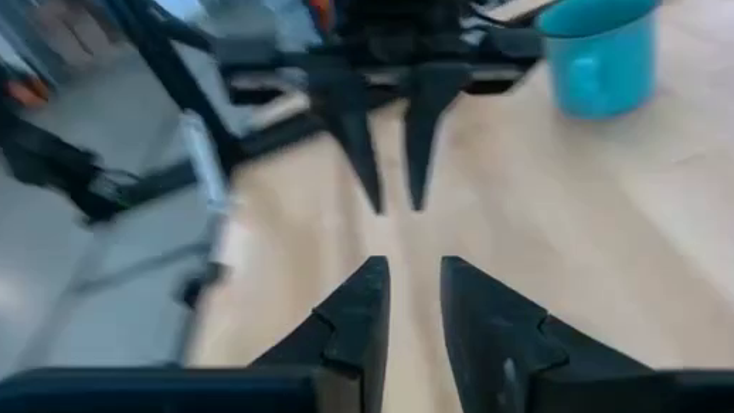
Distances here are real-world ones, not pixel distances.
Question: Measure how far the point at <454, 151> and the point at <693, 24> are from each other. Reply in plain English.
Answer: Estimated: 31.1 centimeters.

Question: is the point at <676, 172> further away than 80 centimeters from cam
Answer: Nope

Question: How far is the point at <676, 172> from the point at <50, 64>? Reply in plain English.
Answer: It comes to 513.3 centimeters.

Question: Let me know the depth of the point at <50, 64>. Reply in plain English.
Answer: Approximately 417.3 centimeters.

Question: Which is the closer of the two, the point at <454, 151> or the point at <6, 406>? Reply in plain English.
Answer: It's the point at <6, 406>.

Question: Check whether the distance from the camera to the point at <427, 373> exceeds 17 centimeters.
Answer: Yep

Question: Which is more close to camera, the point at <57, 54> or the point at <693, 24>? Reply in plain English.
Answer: The point at <693, 24> is the nearer one.

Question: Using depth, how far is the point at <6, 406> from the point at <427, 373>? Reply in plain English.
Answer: It comes to 32.3 centimeters.

